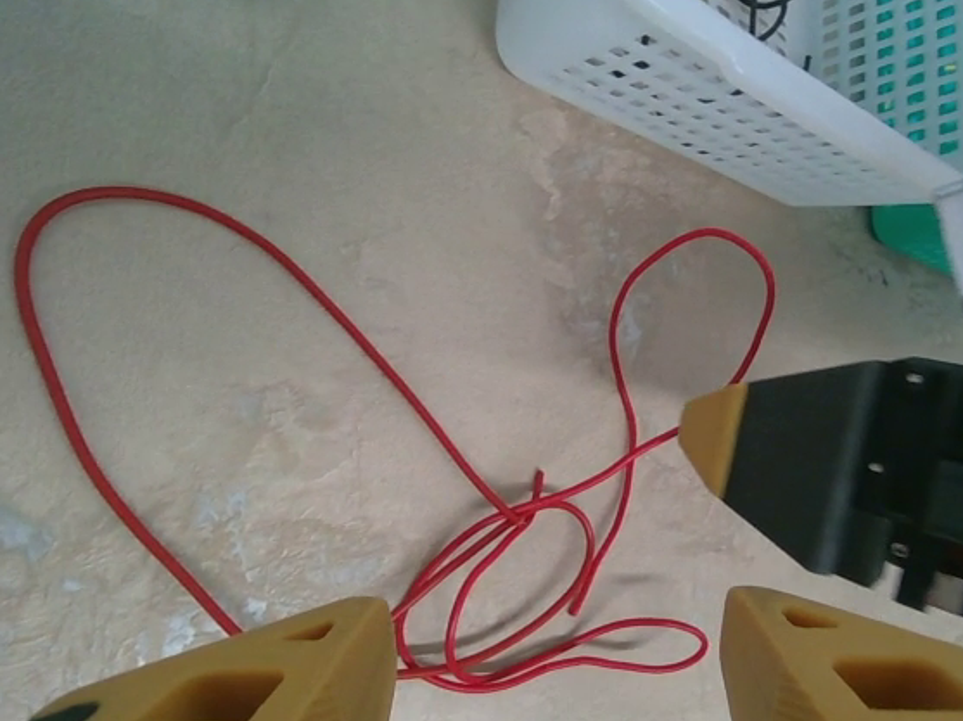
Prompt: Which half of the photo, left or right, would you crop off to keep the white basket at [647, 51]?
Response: left

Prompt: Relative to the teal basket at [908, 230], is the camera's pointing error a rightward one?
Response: no

